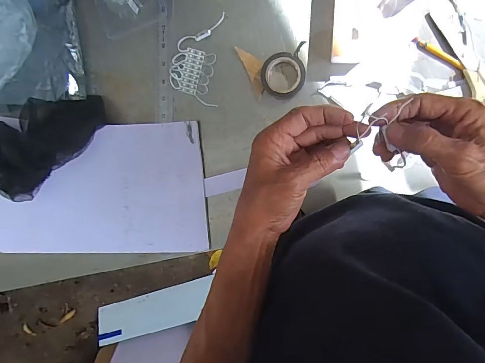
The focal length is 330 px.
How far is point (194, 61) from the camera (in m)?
0.466
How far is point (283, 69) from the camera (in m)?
0.441
